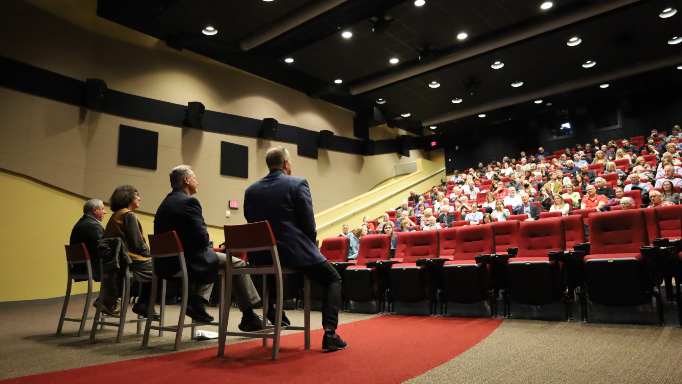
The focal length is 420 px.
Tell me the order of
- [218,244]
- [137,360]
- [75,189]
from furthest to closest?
1. [218,244]
2. [75,189]
3. [137,360]

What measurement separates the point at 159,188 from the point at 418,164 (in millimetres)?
7584

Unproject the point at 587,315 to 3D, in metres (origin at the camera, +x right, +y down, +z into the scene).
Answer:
(1.72, 0.86, 2.97)

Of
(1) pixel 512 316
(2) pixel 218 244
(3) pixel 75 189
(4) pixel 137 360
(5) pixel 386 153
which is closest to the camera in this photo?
(4) pixel 137 360

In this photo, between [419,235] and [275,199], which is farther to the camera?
[419,235]

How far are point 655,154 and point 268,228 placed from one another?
26.2 ft

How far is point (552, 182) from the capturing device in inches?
281

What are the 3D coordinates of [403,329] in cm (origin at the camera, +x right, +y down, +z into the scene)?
(42, 92, 283)

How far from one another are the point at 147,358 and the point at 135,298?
173 inches

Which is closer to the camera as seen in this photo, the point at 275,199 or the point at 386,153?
the point at 275,199

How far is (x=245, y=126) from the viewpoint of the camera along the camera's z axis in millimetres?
9133

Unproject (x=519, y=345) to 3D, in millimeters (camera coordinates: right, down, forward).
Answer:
(899, 772, 2141)

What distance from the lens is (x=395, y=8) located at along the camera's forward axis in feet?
24.0

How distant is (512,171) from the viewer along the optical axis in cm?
959

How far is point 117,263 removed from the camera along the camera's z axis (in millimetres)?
2670

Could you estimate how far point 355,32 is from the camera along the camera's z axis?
8.11 meters

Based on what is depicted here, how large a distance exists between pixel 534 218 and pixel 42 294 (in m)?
6.98

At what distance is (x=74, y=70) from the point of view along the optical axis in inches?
267

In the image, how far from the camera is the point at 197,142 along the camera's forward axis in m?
8.30

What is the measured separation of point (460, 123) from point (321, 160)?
516 centimetres

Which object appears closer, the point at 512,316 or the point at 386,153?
the point at 512,316

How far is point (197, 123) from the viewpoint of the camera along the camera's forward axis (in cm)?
826

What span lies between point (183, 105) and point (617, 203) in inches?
288
